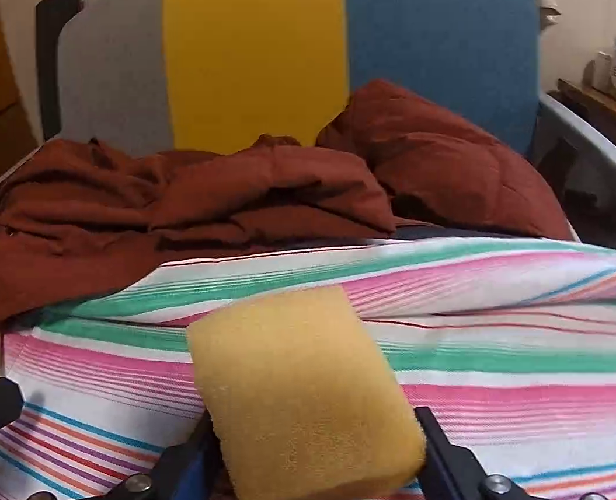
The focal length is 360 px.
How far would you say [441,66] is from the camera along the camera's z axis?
1.875ft

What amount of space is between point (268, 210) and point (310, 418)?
114mm

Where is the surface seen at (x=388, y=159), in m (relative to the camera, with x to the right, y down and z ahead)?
(0.080, -0.094, 0.351)

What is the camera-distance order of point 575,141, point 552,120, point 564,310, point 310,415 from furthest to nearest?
point 552,120
point 575,141
point 564,310
point 310,415

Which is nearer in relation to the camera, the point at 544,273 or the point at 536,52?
the point at 544,273

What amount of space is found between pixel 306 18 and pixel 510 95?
404 mm

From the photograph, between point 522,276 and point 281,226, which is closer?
point 522,276

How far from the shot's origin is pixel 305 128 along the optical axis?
67.5cm

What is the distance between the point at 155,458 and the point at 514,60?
766 mm

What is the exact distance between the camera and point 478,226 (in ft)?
0.978

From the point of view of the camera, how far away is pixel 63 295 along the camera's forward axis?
155 mm

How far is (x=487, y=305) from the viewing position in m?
0.145

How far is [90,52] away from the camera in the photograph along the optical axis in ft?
2.225

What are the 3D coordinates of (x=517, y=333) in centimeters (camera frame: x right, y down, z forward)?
(9.3, 3.3, 13.7)

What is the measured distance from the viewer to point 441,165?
0.317 m

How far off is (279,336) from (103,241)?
0.148m

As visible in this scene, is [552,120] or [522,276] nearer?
[522,276]

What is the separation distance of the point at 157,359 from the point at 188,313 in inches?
1.00

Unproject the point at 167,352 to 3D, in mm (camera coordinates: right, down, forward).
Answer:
(-63, 44, 147)

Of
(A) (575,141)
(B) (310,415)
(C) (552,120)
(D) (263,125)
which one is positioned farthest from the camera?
(D) (263,125)

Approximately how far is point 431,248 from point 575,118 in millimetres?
556

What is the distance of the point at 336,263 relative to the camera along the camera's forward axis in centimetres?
17.2

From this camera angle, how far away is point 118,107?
28.53 inches
